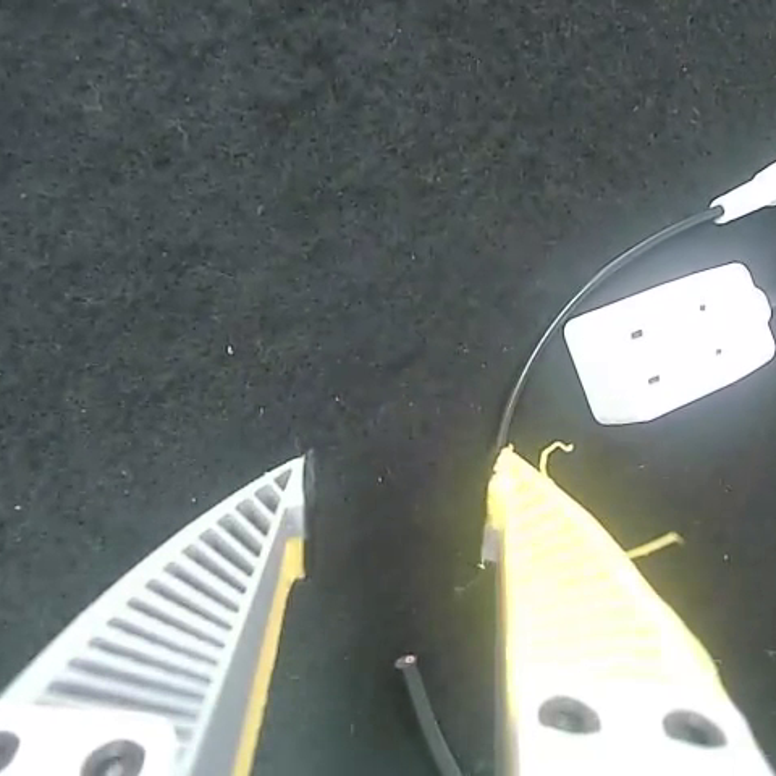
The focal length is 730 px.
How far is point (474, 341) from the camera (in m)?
0.186
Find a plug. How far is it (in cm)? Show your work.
Pixel: (681, 340)
Opposite edges: (581, 380), (770, 308)
Apparent size = √((770 − 581)² + (380 − 308)²) = 202 px
Real size ≈ 5.2 cm
Distance from the camera = focal length × real size ÷ apparent size = 730 × 5.2 ÷ 202 = 18.8 cm
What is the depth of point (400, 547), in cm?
17.5
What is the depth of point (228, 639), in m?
0.088
